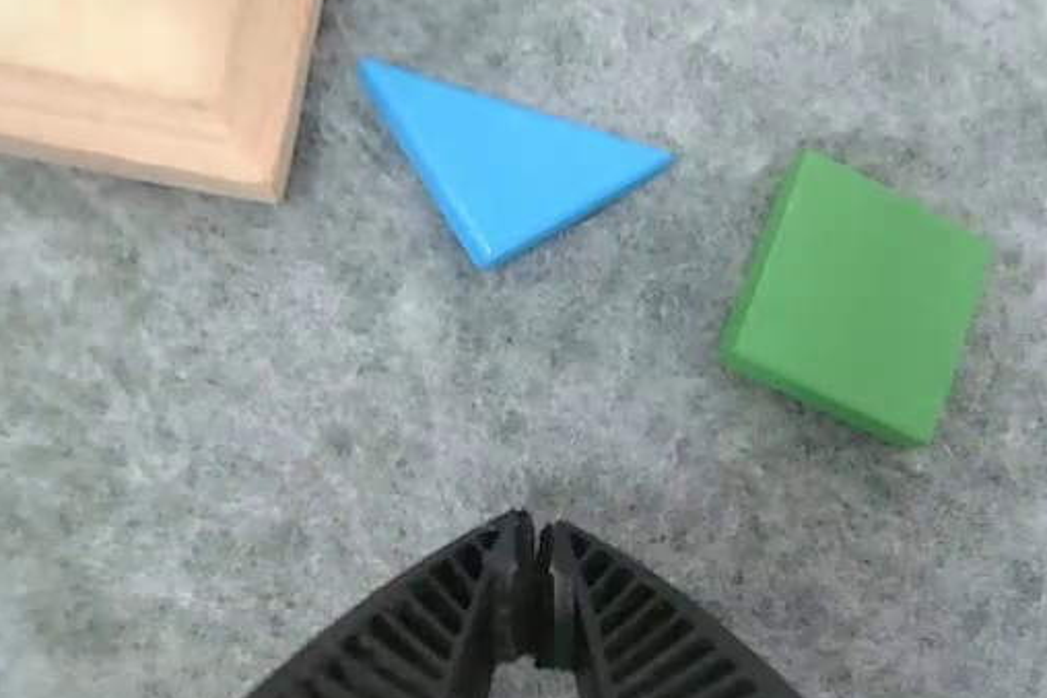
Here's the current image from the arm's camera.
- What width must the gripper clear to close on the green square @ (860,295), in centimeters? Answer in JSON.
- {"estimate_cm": 3.6}
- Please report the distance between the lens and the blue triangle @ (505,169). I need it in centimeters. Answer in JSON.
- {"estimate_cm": 13.6}
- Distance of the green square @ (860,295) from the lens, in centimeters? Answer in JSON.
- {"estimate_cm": 14.3}
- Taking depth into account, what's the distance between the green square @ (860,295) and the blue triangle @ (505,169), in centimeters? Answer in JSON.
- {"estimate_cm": 5.7}
